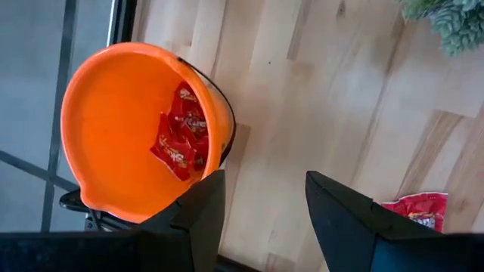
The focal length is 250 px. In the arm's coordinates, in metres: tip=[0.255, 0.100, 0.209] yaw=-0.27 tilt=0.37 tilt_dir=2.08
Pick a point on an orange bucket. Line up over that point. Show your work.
Orange bucket: pixel (119, 93)
Going straight down, the gripper lands at: (297, 138)
Gap right in the image ≈ -0.188 m
Gap up in the image ≈ 0.056 m
Image right, in the arm's axes = (cos(yaw), sin(yaw)) = (cos(-0.27), sin(-0.27)) = (0.964, -0.267)
Image up, in the arm's axes = (-sin(yaw), cos(yaw)) = (0.267, 0.964)
Move = gap right × image right + gap up × image up = -0.188 × (0.964, -0.267) + 0.056 × (0.267, 0.964) = (-0.166, 0.104) m
New position = tip + move = (0.255, 0.100) + (-0.166, 0.104) = (0.089, 0.204) m
Length of the move = √((-0.166)² + 0.104²) = 0.196 m
Lined up to begin with (within 0.02 m)? 0.196 ≥ 0.02, so no
